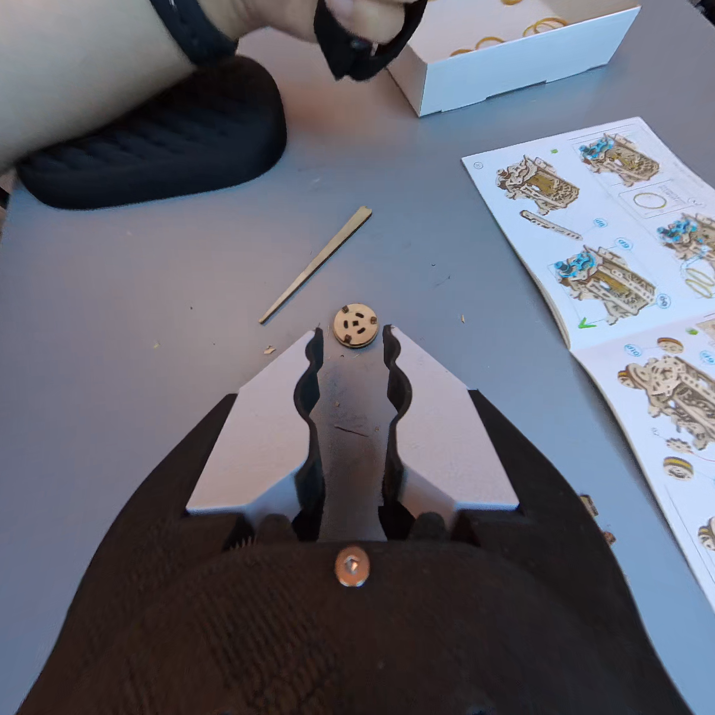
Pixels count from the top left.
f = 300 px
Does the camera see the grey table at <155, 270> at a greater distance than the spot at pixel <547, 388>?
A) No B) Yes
B
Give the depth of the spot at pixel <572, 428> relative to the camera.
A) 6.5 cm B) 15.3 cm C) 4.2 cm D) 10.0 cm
B
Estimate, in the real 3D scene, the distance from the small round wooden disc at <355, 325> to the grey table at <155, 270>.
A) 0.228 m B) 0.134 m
B
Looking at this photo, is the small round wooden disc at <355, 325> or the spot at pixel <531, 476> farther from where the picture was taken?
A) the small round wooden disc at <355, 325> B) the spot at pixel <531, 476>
A
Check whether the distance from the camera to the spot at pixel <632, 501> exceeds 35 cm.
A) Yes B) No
B
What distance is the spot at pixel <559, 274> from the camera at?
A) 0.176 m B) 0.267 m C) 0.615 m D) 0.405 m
A
